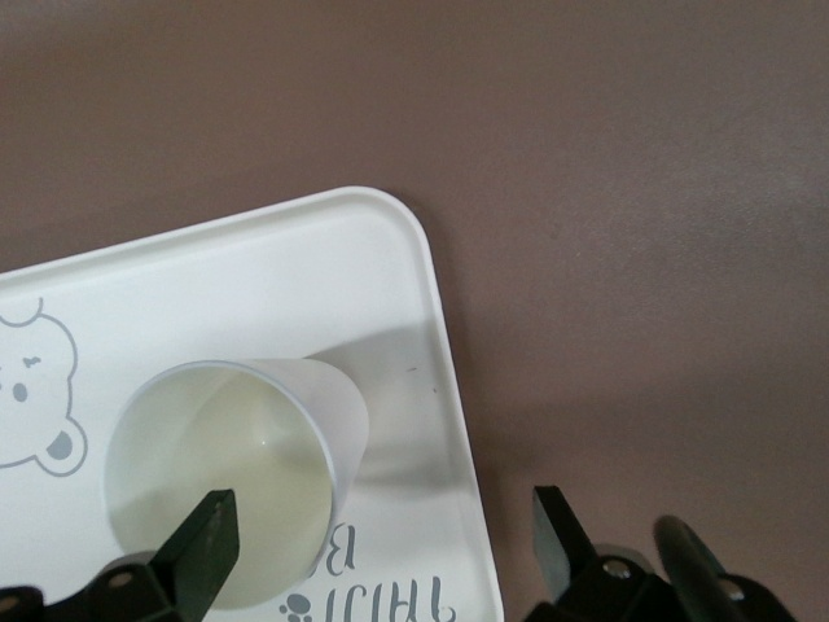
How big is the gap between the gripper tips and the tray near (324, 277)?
It measures 10.3 centimetres.
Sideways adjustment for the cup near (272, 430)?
For the cup near (272, 430): 5.5 centimetres left.
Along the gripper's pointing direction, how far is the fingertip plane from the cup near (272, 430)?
6.7 centimetres ahead.
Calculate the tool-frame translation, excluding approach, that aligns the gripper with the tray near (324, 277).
It's 3.1 centimetres left and 6.8 centimetres up in the gripper's frame.
